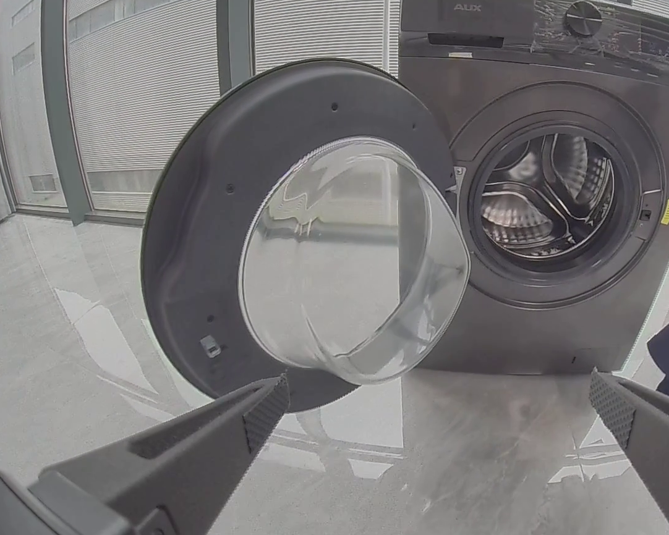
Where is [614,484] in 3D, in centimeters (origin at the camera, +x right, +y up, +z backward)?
(49.8, -46.5, -41.6)

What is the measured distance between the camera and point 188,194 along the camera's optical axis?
0.854 feet

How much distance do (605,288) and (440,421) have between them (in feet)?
1.509

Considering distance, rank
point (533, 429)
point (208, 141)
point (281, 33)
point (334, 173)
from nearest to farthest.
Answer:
1. point (208, 141)
2. point (334, 173)
3. point (533, 429)
4. point (281, 33)

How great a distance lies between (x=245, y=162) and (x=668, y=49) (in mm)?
632

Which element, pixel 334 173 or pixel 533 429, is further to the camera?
pixel 533 429

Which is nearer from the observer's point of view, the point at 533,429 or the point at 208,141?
the point at 208,141

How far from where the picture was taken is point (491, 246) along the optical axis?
0.558 meters

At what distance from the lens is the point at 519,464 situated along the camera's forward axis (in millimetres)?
527

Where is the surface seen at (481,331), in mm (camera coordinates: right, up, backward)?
(318, -151, -661)

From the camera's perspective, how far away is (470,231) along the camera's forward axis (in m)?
0.555

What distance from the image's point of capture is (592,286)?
20.40 inches

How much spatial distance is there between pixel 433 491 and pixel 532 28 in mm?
822

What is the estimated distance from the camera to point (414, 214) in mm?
410

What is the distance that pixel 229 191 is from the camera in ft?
0.893

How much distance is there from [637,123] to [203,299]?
663mm

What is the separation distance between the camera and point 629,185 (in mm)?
393

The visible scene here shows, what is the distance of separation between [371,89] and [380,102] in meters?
0.019

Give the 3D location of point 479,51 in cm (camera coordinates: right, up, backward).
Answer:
(20.4, 32.9, -38.2)

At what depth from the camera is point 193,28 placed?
1199 millimetres

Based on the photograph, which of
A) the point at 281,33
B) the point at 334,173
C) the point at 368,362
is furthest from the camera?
the point at 281,33

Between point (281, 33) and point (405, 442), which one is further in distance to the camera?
point (281, 33)

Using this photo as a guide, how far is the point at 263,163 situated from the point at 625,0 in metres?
1.280
